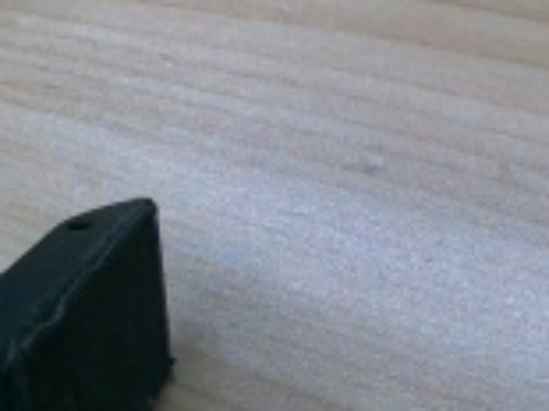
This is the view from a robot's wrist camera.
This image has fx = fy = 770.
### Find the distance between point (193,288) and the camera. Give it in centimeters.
Close to 11.0 centimeters.

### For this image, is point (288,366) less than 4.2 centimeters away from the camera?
nope

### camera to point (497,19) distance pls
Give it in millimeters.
Close to 127 millimeters.

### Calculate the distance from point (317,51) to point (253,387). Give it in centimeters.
Approximately 5.6 centimeters.

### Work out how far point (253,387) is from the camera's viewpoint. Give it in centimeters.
About 10.2 centimeters from the camera.

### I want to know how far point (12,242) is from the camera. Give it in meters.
Approximately 0.117 meters.

